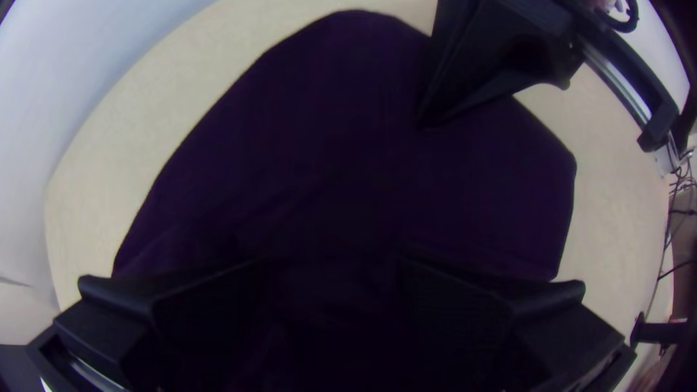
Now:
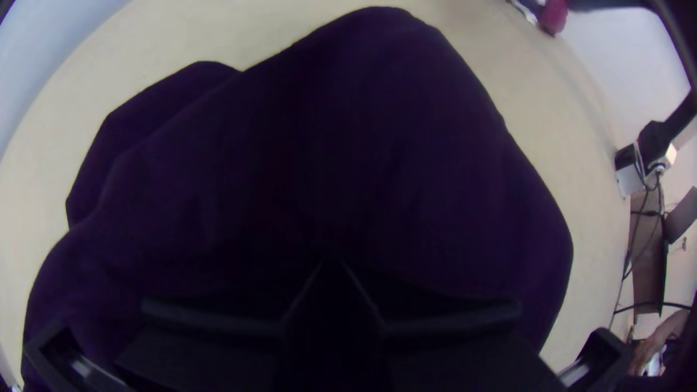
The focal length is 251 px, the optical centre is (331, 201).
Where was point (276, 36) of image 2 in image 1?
[427, 20]
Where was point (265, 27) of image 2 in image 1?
[416, 13]
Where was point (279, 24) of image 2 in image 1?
[424, 13]
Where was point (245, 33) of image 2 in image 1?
[404, 14]
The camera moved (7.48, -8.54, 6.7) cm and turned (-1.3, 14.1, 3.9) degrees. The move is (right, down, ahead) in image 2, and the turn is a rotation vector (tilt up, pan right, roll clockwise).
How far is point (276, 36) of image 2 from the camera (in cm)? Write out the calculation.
Match in image 1: (427, 20)
Lens distortion: too large to triangulate
Estimated depth ≈ 14.5 cm
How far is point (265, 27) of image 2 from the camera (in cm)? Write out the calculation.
Match in image 1: (416, 13)
Lens distortion: too large to triangulate
Estimated depth ≈ 14.7 cm
